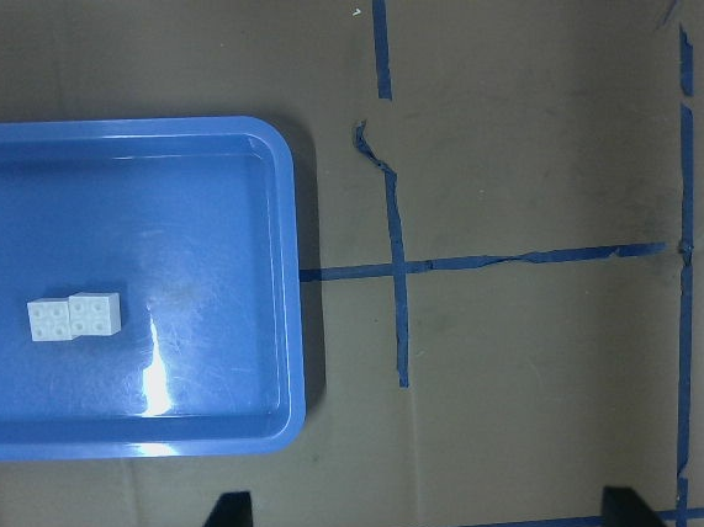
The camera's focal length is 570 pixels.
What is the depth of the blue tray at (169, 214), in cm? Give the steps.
Real size ≈ 26.2 cm
Edges: (136, 120), (144, 454)
Size in the image = sqrt((144 - 136)^2 + (454 - 120)^2) = 334 px
Distance from the camera = focal length * real size / size in the image = 570 * 26.2 / 334 = 44.7 cm
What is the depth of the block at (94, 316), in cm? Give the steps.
Real size ≈ 3.4 cm
Edges: (94, 293), (94, 335)
Size in the image = 335 - 293 = 42 px
Distance from the camera = focal length * real size / size in the image = 570 * 3.4 / 42 = 46.1 cm
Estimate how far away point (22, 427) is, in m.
0.482
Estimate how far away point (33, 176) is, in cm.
45.5
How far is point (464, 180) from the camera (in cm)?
46.0
